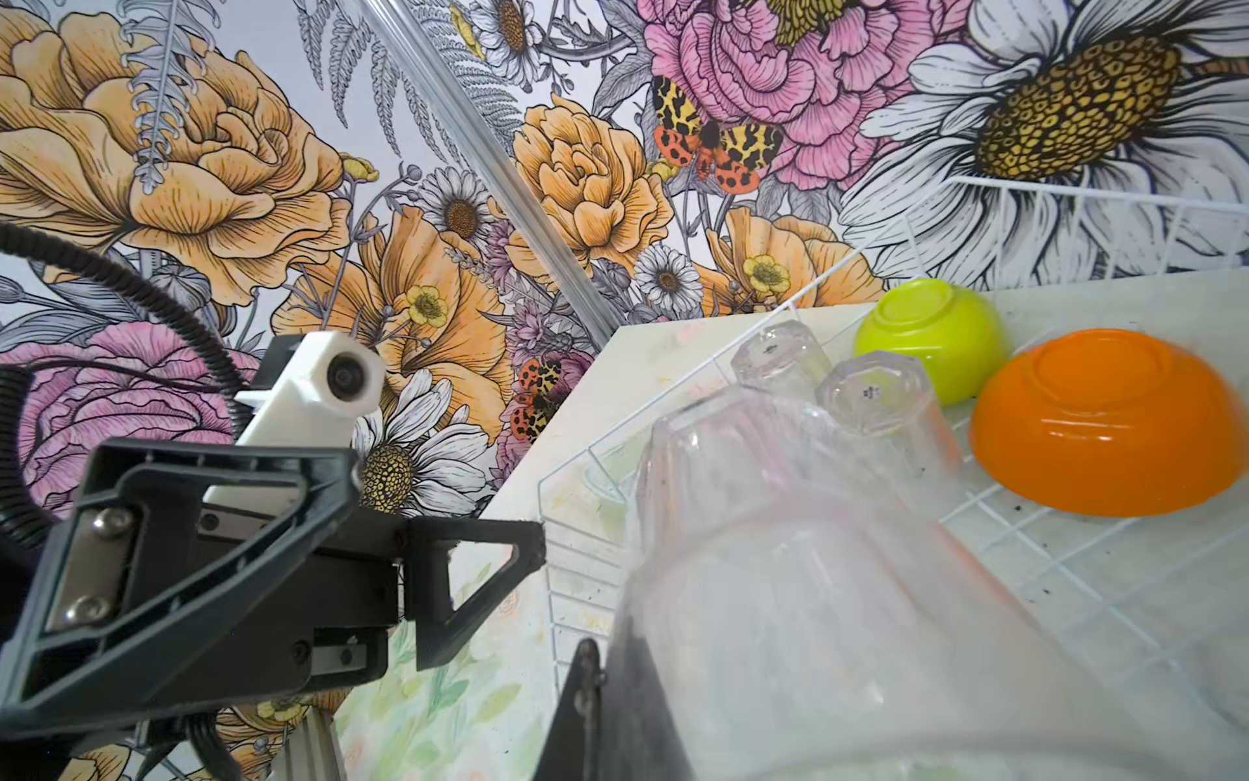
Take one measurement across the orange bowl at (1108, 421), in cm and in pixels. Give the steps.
Real span ≈ 9.9 cm
Opposite edges: (1109, 329), (1109, 516)
Span in the image = 516 - 329 = 187 px
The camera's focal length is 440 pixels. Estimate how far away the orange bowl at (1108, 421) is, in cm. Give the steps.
Distance = focal length · real span / span in the image = 440 · 9.9 / 187 = 23.3 cm
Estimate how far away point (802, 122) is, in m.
0.421
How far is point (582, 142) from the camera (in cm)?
59.5
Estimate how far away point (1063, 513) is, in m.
0.279
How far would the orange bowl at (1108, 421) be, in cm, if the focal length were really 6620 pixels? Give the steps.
Distance = focal length · real span / span in the image = 6620 · 9.9 / 187 = 350.5 cm
